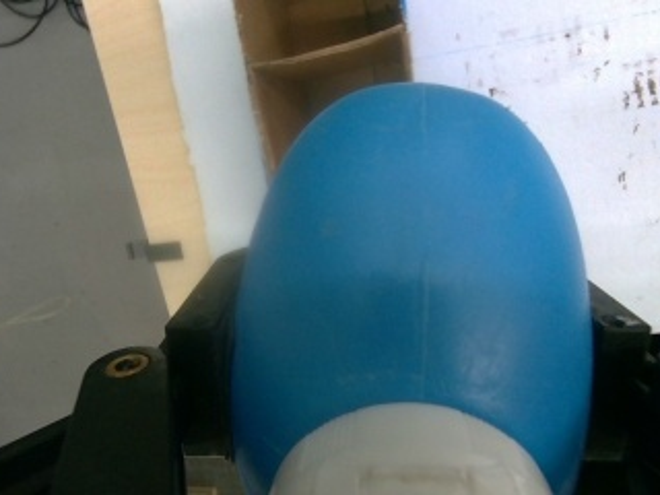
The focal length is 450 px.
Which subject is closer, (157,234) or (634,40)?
(634,40)

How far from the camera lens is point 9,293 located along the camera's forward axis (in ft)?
4.497

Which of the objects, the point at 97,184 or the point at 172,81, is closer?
the point at 172,81

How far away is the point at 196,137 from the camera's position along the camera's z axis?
46.9 cm

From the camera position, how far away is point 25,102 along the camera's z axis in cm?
120.9

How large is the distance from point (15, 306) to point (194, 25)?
51.55 inches

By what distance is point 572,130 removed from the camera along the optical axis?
1.322 ft

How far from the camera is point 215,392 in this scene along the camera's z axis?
75 mm

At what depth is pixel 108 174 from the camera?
1214mm

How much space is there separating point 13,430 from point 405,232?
189.6 cm

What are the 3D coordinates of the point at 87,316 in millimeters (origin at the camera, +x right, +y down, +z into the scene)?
(-719, 205, 1339)

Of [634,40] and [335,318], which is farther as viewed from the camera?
[634,40]

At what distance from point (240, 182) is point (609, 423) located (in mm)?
431

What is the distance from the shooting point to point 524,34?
38.9 cm

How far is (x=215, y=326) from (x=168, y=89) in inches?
18.15

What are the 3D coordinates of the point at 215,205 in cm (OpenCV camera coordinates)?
(-12.3, -4.5, 48.3)

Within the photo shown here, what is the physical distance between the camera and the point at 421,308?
6.5 cm

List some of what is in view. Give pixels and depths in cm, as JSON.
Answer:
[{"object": "bottle", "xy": [417, 279], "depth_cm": 6.6}]
